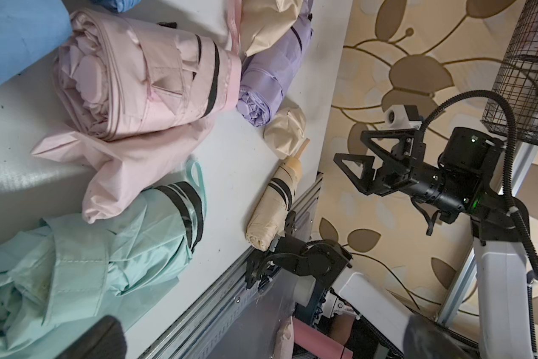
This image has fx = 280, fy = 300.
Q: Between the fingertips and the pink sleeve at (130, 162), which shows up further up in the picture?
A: The pink sleeve at (130, 162).
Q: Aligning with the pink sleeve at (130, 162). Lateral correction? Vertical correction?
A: Left: 7.4 cm, then up: 2.0 cm.
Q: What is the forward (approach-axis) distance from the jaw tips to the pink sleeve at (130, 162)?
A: Roughly 8.0 cm.
